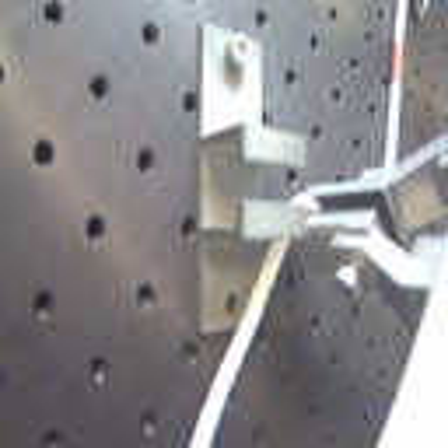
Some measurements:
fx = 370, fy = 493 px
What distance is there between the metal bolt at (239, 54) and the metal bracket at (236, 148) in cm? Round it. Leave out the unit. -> 3
